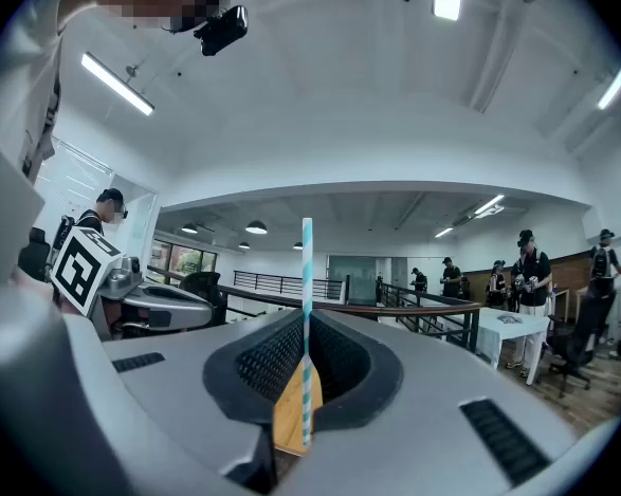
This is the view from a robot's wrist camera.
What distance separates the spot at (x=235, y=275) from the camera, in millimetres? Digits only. 8436
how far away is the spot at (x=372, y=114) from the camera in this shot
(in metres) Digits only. 1.584
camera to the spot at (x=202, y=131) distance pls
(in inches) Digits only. 96.0
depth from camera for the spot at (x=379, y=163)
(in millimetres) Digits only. 1477
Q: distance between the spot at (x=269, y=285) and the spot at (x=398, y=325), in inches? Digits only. 245.4
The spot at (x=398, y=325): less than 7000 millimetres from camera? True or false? true
